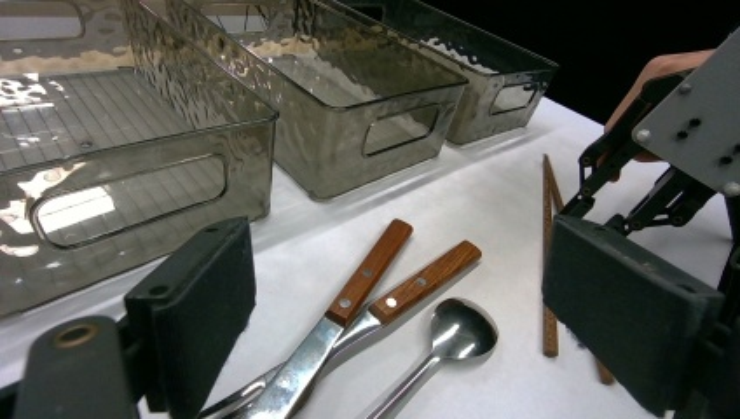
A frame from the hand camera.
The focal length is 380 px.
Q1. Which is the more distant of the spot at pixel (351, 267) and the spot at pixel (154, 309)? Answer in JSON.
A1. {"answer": "spot at pixel (351, 267)"}

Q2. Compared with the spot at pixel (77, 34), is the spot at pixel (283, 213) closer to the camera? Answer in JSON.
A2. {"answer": true}

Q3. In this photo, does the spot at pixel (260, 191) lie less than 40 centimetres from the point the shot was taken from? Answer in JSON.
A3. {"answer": true}

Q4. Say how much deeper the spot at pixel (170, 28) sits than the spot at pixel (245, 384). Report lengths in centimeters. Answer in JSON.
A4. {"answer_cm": 10.8}

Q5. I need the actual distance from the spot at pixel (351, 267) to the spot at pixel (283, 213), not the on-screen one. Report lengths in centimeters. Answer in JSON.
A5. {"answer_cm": 6.4}

